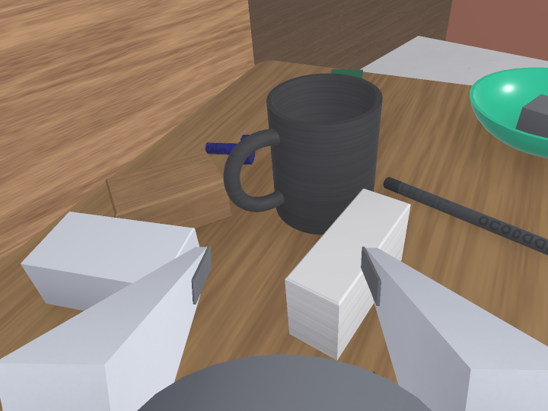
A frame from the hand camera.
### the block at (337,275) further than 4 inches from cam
yes

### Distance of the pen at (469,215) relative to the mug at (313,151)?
My estimate is 4.6 inches.

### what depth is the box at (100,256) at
Depth: 9.3 inches.

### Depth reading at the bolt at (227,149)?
Maybe 13.9 inches.

